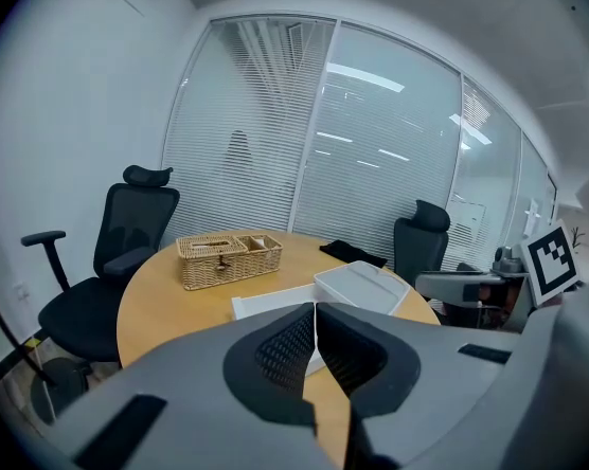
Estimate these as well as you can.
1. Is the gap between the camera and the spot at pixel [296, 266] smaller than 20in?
no
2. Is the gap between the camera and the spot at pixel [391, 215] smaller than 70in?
yes
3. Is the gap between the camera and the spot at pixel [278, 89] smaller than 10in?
no
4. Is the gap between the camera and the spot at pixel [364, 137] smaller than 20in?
no
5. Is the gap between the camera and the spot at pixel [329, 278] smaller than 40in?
yes
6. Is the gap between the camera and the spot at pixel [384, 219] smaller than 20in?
no
